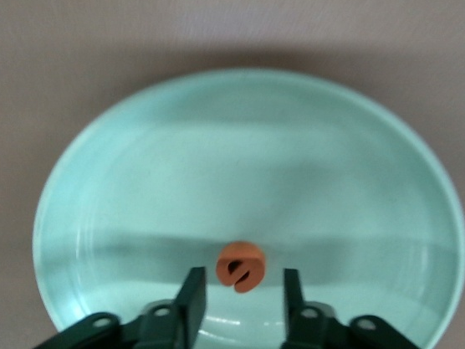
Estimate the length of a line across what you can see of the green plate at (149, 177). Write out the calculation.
Real span ≈ 18.3 cm
Edges: (35, 219), (463, 219)
Span in pixels = 463 − 35 = 428 px
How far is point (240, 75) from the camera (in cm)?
11.8
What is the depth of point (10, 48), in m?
0.140
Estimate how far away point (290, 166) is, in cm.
15.3
